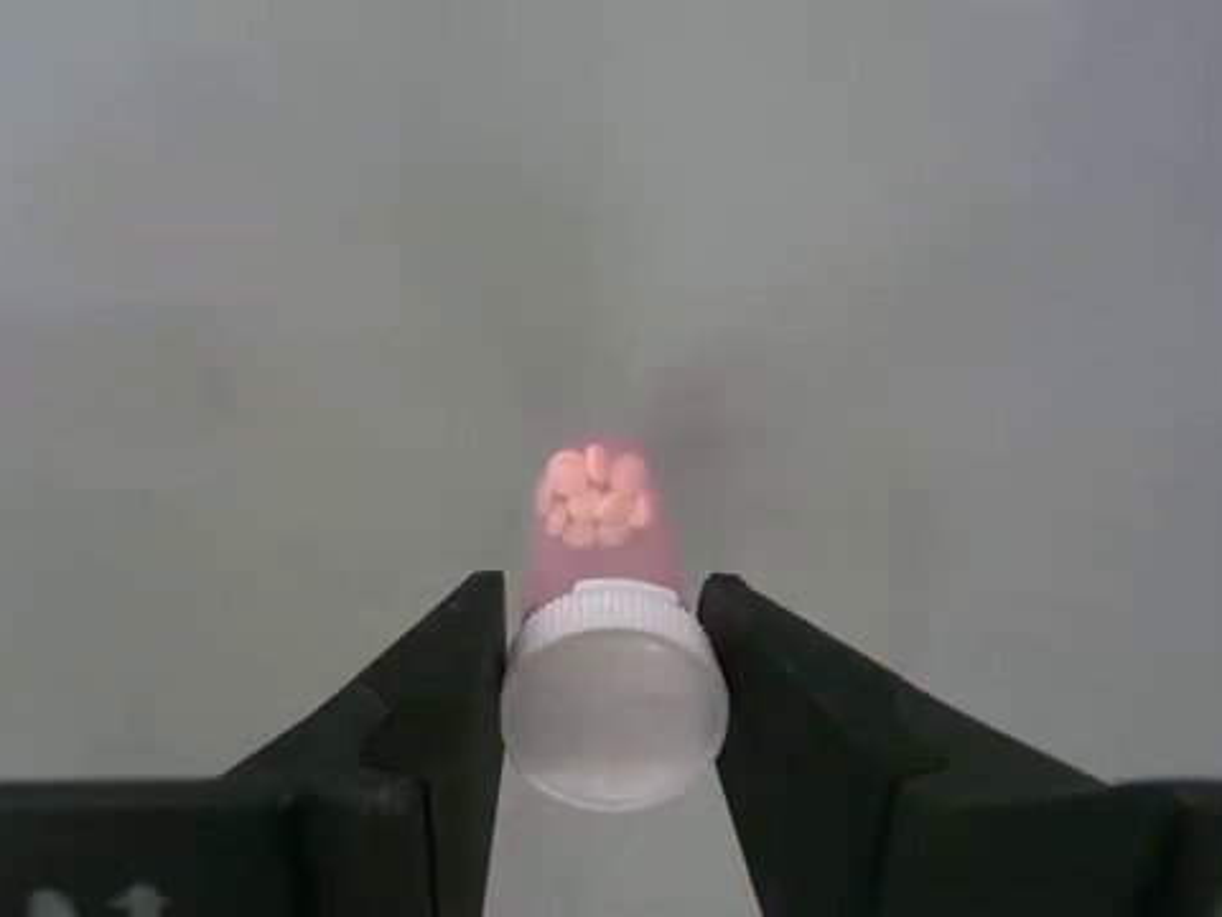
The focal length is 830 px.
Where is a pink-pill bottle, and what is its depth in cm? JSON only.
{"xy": [604, 648], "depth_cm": 8.8}
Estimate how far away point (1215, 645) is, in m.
0.180
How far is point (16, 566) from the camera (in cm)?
17.1
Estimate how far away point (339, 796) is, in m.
0.041
